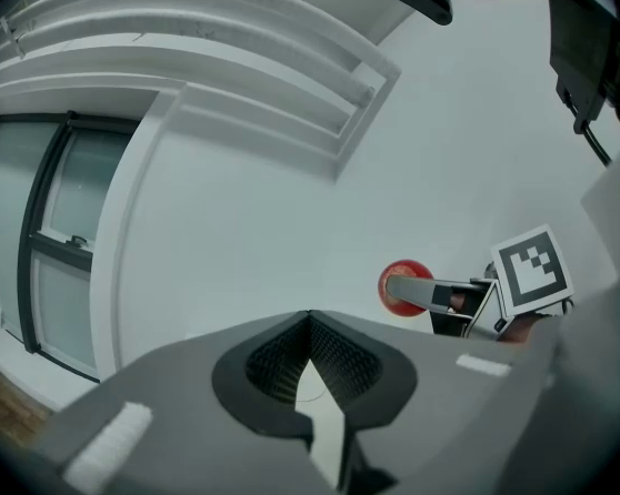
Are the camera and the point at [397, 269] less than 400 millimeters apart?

yes

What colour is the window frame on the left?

The window frame is dark grey, almost black.

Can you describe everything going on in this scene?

A wide-angle view looks past a dark gripper with textured fingers towards a plain, pale wall or surface. To the right there is a round red object beside a metallic piece, along with a tilted black-and-white square marker. A dark-framed window is on the left, and pale rails or pipes run across the top.

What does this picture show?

It shows a robot gripper's view of a pale room with a window, a round red object and a black-and-white square marker.

